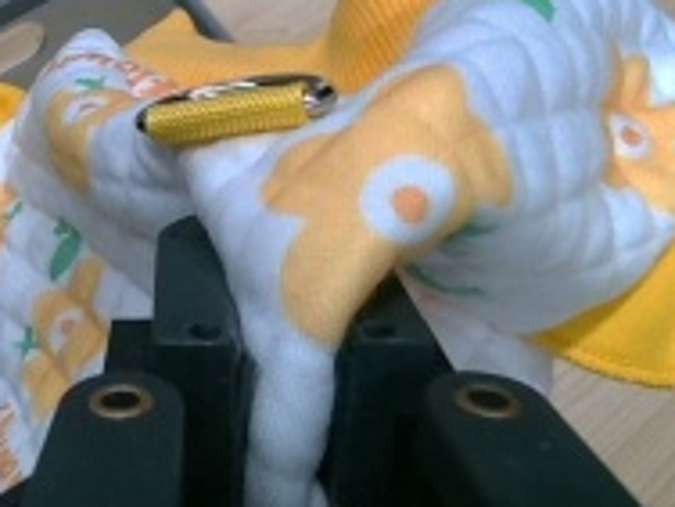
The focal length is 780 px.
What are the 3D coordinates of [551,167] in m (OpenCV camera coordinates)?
(0.025, -0.010, 0.099)

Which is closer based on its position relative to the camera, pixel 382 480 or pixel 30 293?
pixel 382 480

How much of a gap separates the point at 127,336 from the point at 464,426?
38 millimetres

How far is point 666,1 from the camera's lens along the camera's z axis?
1.434 ft

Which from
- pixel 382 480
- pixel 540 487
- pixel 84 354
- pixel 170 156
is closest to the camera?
pixel 540 487

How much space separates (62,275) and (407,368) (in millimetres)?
96

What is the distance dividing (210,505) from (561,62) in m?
0.068

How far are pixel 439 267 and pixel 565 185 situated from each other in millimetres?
18

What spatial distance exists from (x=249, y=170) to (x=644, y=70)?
0.067m

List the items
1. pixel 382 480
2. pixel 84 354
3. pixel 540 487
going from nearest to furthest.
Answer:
pixel 540 487 → pixel 382 480 → pixel 84 354

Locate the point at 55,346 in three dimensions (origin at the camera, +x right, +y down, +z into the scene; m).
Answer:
(-0.055, 0.019, 0.147)

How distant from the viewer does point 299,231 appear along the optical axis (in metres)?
0.085

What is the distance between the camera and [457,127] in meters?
0.091

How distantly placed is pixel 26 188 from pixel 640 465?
0.263m

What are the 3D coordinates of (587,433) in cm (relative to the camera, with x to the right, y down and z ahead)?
(9.5, 7.0, 33.2)

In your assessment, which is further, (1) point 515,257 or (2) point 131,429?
(1) point 515,257

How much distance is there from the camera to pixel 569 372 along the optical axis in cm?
34.3

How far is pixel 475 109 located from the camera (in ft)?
0.306

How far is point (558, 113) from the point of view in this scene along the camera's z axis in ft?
0.335

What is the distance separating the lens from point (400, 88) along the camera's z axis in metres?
0.093

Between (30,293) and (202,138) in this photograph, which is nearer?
(202,138)

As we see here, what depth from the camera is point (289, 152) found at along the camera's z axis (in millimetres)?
93

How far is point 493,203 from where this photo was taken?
3.69 inches
